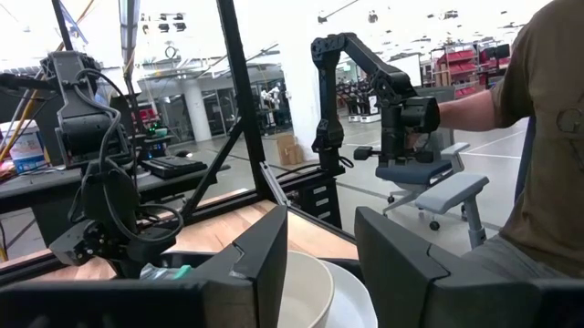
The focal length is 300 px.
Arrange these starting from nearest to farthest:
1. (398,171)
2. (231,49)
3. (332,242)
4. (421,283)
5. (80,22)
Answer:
(421,283)
(332,242)
(231,49)
(80,22)
(398,171)

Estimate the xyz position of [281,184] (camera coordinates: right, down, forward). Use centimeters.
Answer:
(-3.8, 5.2, 84.9)

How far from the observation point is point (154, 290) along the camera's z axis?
3.4cm

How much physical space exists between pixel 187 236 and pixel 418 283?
0.666m

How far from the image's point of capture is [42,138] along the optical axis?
3.791 feet

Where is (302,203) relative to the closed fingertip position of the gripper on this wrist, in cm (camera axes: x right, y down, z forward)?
(1.3, 8.8, 74.3)

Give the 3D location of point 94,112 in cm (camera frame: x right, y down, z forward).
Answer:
(-26.9, -7.2, 39.3)

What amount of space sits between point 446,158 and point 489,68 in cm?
365.8

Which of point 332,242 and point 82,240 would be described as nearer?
point 82,240

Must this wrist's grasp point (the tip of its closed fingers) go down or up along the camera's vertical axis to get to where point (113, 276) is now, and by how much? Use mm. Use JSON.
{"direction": "down", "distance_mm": 181}

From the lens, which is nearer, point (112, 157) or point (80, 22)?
point (112, 157)

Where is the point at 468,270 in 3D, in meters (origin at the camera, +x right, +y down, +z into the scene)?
(0.036, 0.022, 0.061)

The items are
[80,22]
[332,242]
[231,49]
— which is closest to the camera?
[332,242]

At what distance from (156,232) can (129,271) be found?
6.4 centimetres

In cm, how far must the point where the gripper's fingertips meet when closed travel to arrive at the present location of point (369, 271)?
2.7

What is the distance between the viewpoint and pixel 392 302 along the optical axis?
0.243ft

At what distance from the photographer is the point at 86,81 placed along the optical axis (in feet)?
1.368

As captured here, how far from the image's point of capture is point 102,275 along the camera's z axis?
55.1 centimetres

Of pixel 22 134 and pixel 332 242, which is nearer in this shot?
pixel 332 242

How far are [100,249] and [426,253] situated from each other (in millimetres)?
433

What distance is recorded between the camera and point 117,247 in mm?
392

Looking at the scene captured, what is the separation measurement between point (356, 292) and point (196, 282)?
36.9cm

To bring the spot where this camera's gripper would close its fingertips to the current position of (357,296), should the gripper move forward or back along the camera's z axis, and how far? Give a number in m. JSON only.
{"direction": "forward", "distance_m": 0.250}

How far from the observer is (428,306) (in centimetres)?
5.8

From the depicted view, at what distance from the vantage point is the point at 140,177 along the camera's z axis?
1.055 m

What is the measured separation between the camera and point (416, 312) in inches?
2.48

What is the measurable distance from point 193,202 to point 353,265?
43.5cm
